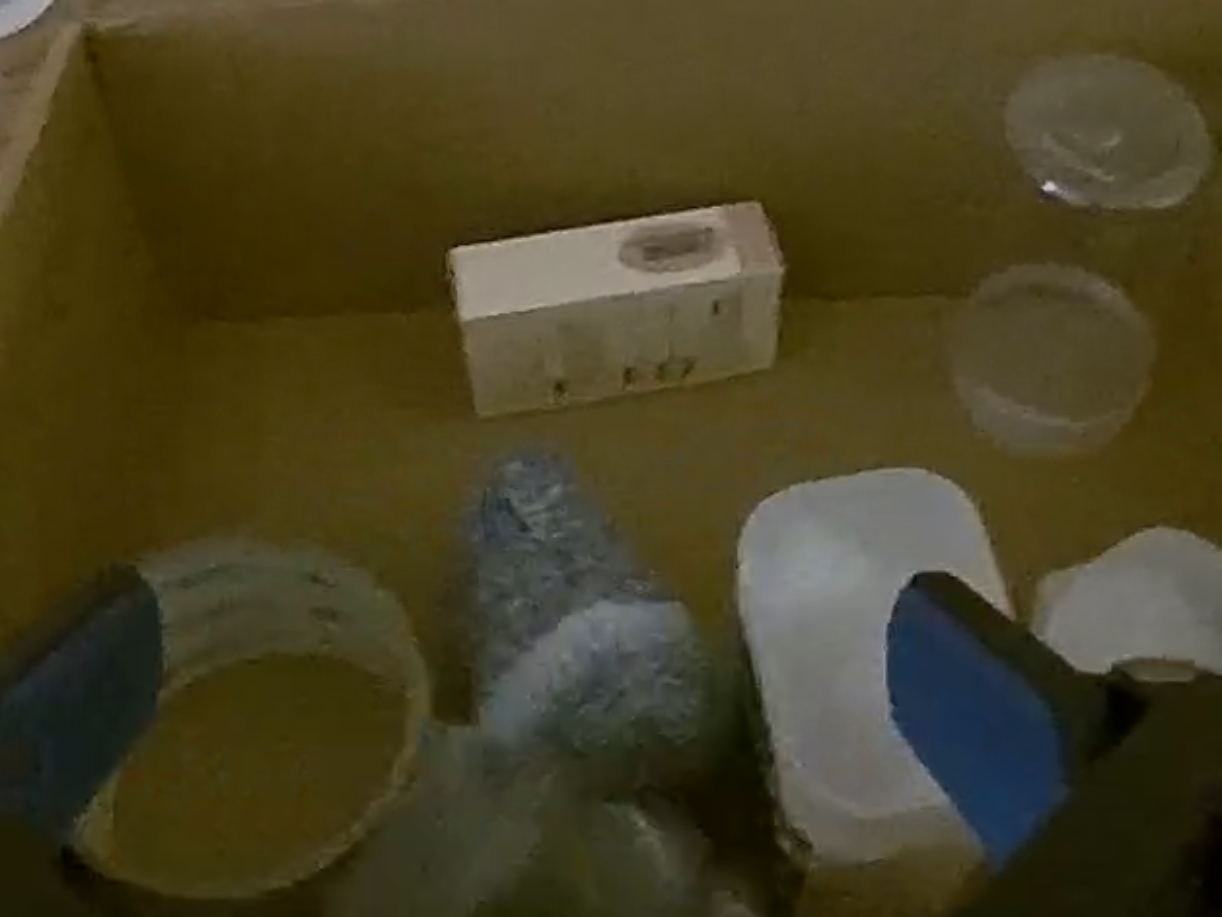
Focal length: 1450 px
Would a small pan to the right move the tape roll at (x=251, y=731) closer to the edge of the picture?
yes
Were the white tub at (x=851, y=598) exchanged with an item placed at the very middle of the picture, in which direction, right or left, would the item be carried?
right
